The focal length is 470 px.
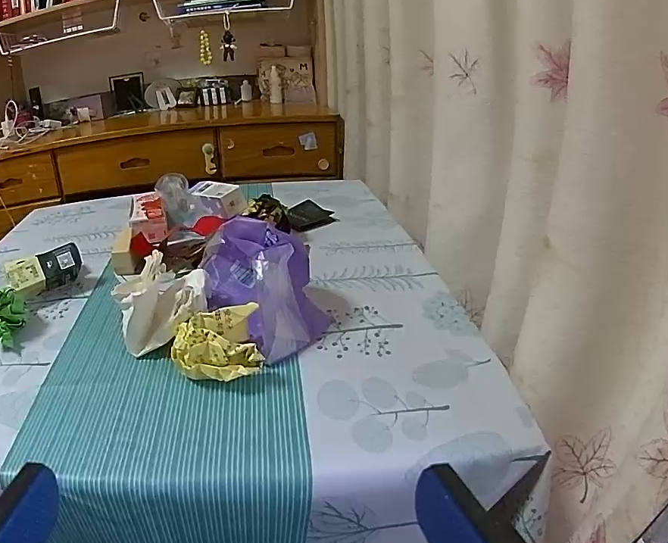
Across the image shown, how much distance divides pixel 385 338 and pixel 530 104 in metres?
0.278

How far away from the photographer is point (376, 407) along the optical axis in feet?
1.135

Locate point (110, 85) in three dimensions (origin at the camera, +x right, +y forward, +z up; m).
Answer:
(-0.793, 1.503, 0.734)

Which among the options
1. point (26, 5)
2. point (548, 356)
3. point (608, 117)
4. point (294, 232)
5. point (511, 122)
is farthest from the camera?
point (26, 5)

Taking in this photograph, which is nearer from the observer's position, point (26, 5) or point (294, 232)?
point (294, 232)

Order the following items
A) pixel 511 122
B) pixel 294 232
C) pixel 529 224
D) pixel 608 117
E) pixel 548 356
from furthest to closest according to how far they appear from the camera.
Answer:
pixel 294 232
pixel 511 122
pixel 529 224
pixel 548 356
pixel 608 117

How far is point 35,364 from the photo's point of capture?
36.3 cm

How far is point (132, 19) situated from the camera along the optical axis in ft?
4.762

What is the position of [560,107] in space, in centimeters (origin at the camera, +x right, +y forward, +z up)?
(21.9, 38.2, 15.8)

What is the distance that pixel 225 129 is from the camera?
1.236 m

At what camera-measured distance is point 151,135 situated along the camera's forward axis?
1204 mm

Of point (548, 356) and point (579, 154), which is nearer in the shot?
point (579, 154)

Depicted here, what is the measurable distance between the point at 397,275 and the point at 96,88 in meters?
1.518

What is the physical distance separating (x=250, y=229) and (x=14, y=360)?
0.271 m

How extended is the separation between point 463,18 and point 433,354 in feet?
1.367

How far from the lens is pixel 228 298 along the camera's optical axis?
43.9cm

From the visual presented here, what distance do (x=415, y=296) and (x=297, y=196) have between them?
1.178 ft

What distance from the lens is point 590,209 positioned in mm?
324

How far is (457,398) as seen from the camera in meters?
0.359

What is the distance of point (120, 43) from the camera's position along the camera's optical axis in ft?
4.821

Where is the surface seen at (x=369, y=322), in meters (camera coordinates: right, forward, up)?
(0.035, 0.453, -0.050)

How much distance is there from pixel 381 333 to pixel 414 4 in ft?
1.893
